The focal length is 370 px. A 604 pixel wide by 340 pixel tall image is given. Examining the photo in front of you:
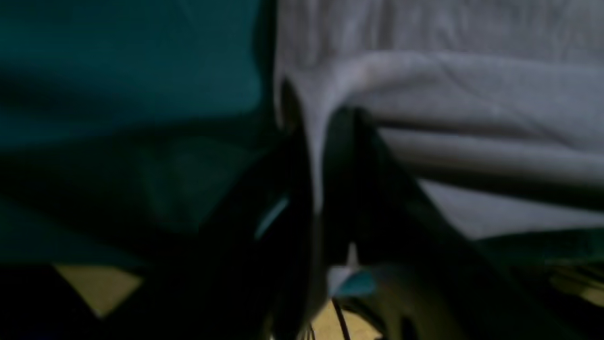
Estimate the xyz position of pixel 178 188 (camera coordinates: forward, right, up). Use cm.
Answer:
(15.3, -4.9, -0.7)

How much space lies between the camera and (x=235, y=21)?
154 millimetres

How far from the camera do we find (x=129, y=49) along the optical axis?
0.479 feet

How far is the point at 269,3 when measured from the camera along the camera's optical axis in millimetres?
155

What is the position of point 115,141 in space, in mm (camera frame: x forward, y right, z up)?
(147, -71, 11)

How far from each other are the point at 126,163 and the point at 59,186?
0.92 inches

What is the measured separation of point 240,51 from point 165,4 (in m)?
0.032

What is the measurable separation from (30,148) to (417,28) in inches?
6.32

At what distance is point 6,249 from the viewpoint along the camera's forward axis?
138 millimetres

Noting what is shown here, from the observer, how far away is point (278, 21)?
0.502 ft

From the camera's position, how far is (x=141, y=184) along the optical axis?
0.491ft

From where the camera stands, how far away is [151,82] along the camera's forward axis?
0.149m

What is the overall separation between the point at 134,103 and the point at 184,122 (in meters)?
0.019

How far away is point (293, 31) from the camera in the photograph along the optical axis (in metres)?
0.152

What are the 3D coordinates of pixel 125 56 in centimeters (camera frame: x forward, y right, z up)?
(14.6, -6.7, 4.3)

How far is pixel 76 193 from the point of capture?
0.472ft

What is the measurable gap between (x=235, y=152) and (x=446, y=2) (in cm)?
11.8

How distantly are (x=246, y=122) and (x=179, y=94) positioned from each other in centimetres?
2.8
